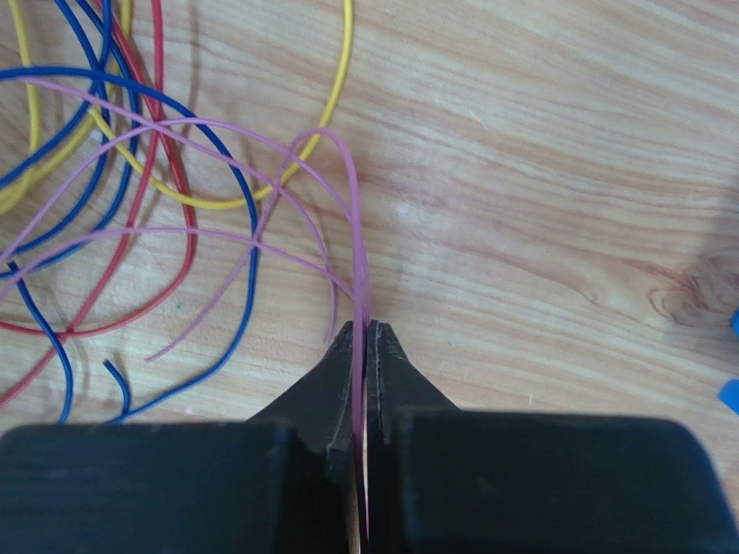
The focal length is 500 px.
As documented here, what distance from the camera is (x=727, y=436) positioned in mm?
198

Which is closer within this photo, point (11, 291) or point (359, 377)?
point (359, 377)

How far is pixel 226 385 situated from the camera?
0.161m

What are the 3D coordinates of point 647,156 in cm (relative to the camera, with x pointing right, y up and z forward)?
(8.2, 3.5, 14.5)

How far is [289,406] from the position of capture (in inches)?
3.24

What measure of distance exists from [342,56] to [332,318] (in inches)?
2.94

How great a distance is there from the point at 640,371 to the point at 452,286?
3.21 inches

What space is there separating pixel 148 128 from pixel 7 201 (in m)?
0.043

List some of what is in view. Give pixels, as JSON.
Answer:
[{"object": "pink cable", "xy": [355, 219]}]

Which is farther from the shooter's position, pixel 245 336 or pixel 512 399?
pixel 512 399

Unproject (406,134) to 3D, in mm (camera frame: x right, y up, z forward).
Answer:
(10, 39, 135)

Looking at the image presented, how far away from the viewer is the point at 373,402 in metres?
0.085

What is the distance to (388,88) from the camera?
0.129m

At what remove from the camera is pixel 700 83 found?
0.139 meters

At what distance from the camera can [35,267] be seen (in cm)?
13.7

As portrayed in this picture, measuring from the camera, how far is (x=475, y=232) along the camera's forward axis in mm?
149

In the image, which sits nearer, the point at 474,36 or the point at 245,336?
the point at 474,36

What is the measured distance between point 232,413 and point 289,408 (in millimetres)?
94
